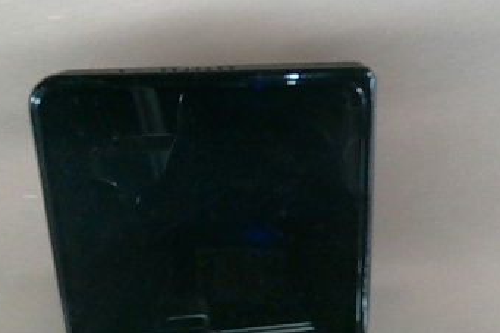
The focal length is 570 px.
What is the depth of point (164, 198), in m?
0.119
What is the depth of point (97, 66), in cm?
17.5
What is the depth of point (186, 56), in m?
0.174
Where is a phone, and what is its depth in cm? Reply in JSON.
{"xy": [208, 191], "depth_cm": 11.9}
